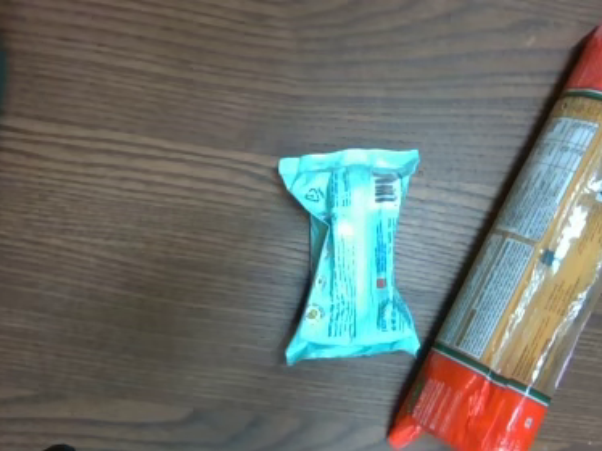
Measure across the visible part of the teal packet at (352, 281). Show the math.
Physical size ≈ 12.3 cm
Edges: (348, 150), (355, 355)
Apparent size = √((355 - 348)² + (355 - 150)²) = 205 px
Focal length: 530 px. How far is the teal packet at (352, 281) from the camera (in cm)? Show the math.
Depth = focal length · physical size / apparent size = 530 · 12.3 / 205 = 31.8 cm
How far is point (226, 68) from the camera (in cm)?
32.5
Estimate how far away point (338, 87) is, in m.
0.333
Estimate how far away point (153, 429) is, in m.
0.324
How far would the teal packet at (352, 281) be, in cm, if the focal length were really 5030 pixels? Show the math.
Depth = focal length · physical size / apparent size = 5030 · 12.3 / 205 = 301.8 cm
